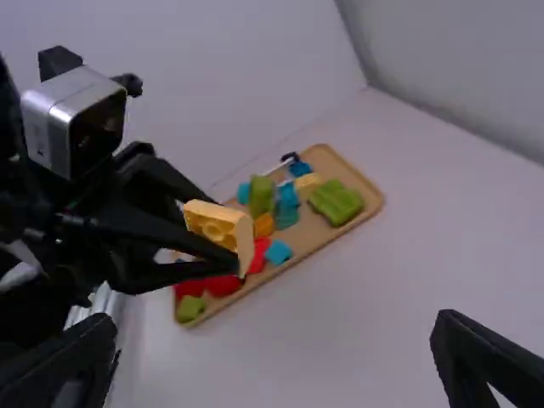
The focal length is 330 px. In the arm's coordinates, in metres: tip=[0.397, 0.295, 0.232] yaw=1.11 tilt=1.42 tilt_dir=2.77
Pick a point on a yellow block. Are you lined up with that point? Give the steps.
Yellow block: pixel (227, 227)
Going straight down, the gripper lands: below the picture
Gap right in the picture ≈ -0.035 m
Gap up in the picture ≈ 0.080 m
Picture right, in the arm's axes = (cos(yaw), sin(yaw)) = (cos(1.11), sin(1.11)) = (0.445, 0.896)
Picture up, in the arm's axes = (-sin(yaw), cos(yaw)) = (-0.896, 0.445)
Move = gap right × picture right + gap up × picture up = -0.035 × (0.445, 0.896) + 0.080 × (-0.896, 0.445) = (-0.087, 0.004) m
Goal = tip + move = (0.397, 0.295) + (-0.087, 0.004) = (0.310, 0.299) m
Distance to move = √((-0.087)² + 0.004²) = 0.087 m
Lined up (within 0.02 m)? 0.087 ≥ 0.02, so no
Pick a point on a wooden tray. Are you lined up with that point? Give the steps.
Wooden tray: pixel (312, 233)
Going straight down, the gripper lands: below the picture
Gap right in the picture ≈ -0.074 m
Gap up in the picture ≈ 0.345 m
Picture right, in the arm's axes = (cos(yaw), sin(yaw)) = (cos(1.11), sin(1.11)) = (0.445, 0.896)
Picture up, in the arm's axes = (-sin(yaw), cos(yaw)) = (-0.896, 0.445)
Move = gap right × picture right + gap up × picture up = -0.074 × (0.445, 0.896) + 0.345 × (-0.896, 0.445) = (-0.342, 0.087) m
Goal = tip + move = (0.397, 0.295) + (-0.342, 0.087) = (0.055, 0.382) m
Distance to move = √((-0.342)² + 0.087²) = 0.353 m
Lined up (within 0.02 m)? 0.353 ≥ 0.02, so no
